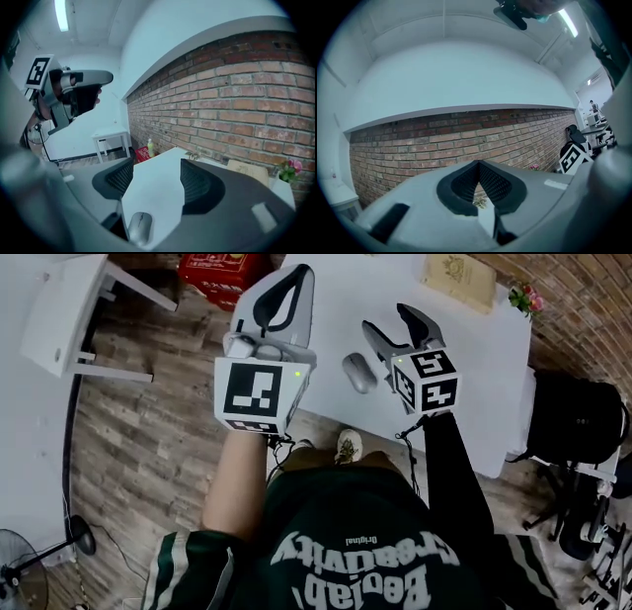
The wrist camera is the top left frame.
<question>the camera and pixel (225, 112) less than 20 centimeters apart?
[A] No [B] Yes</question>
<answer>[A]</answer>
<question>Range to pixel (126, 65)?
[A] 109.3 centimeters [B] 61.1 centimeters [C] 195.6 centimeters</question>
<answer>[A]</answer>
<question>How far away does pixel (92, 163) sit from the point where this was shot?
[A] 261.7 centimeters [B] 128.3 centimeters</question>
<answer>[B]</answer>
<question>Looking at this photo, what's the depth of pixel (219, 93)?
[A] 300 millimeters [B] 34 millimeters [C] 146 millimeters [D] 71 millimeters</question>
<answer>[A]</answer>
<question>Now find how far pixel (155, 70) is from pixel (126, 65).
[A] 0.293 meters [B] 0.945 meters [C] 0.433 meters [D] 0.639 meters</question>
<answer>[B]</answer>
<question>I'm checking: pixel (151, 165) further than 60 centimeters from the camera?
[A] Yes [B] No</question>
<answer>[B]</answer>
